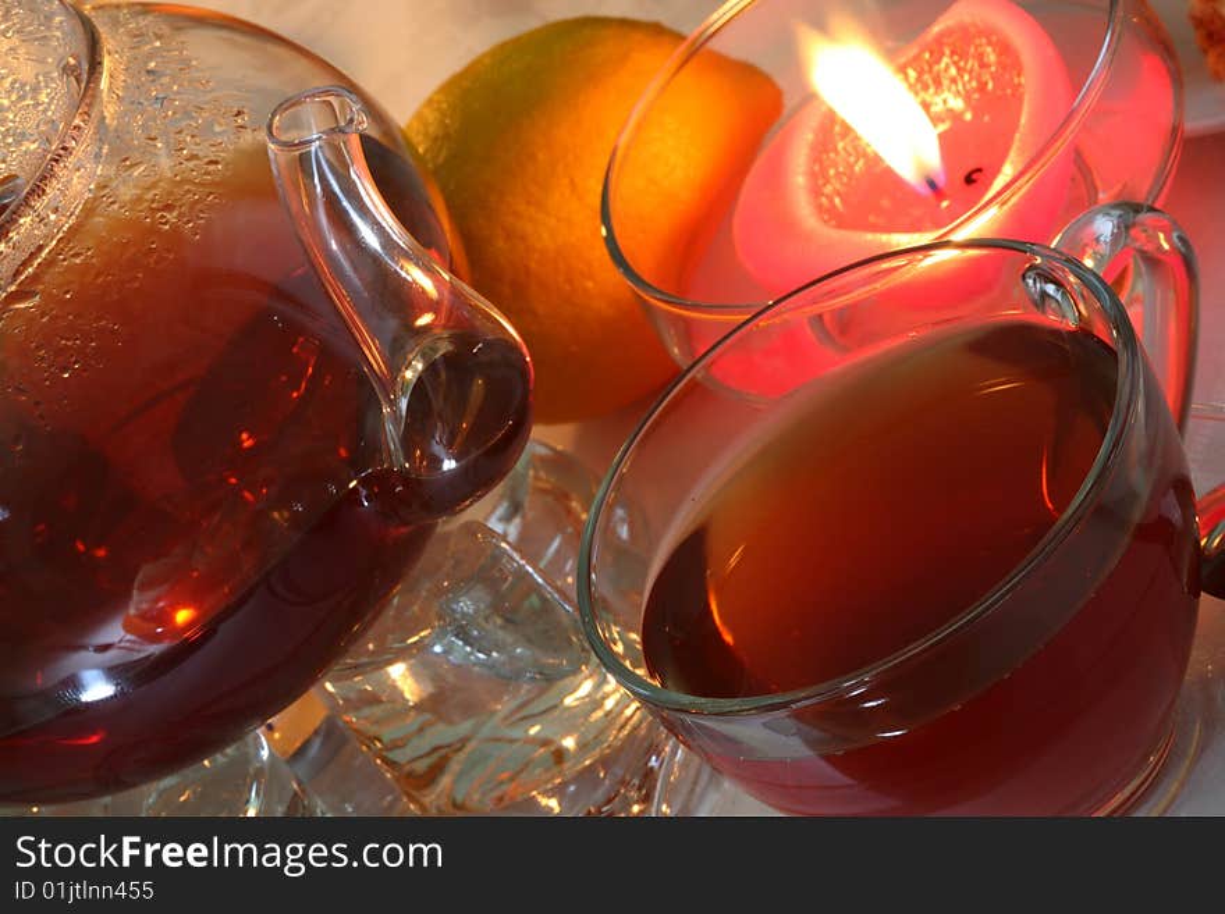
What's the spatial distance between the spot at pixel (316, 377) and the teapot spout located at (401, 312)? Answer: Roughly 16 millimeters.
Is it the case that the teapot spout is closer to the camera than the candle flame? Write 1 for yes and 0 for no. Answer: 1
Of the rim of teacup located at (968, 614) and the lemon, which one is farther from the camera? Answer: I think the lemon.
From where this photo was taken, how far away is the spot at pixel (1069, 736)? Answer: The camera is 300 millimeters from the spot at pixel (1069, 736).
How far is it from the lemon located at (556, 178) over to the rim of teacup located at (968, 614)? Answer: Estimated: 159 millimeters.
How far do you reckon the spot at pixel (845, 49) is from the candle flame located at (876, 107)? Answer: approx 23 millimeters
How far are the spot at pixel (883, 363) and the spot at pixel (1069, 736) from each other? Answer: Around 75 millimeters, point to point.
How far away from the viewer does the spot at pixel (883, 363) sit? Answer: It's 355 millimeters away.
